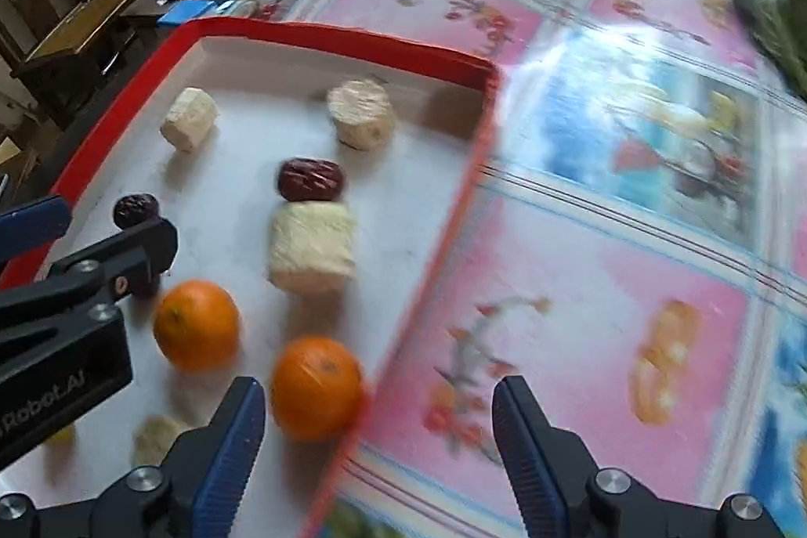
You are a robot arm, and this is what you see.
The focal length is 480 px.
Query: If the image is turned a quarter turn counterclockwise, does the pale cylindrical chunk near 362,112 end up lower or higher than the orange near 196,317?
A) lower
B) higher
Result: B
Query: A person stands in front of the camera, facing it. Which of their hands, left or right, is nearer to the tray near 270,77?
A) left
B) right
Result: B
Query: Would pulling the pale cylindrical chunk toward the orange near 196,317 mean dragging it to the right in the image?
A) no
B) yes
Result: A
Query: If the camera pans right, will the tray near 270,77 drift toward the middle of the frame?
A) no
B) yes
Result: A
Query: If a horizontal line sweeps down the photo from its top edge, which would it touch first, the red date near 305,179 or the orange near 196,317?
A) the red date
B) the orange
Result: A
